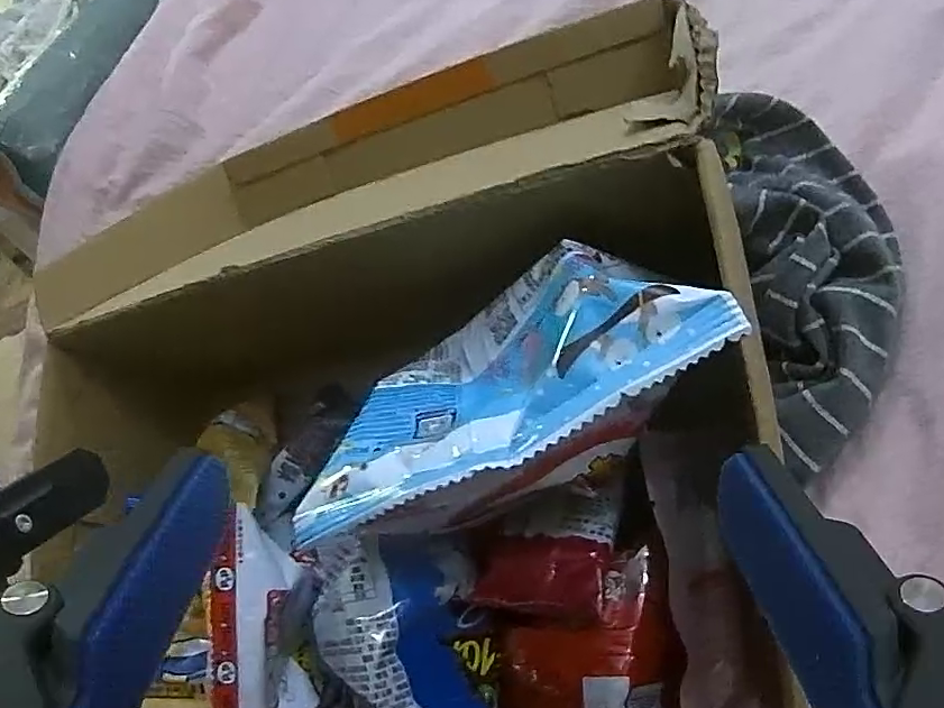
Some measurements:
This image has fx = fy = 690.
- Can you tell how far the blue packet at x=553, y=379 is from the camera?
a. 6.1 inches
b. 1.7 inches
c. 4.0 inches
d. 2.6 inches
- a
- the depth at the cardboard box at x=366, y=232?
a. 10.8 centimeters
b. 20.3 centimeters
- b
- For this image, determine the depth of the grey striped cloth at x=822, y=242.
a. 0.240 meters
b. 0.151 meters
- a
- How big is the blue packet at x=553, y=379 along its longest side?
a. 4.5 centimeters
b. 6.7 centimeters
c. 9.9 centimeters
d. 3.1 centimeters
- c
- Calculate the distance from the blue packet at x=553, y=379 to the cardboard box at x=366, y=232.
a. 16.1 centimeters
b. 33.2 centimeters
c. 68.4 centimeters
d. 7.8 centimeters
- d
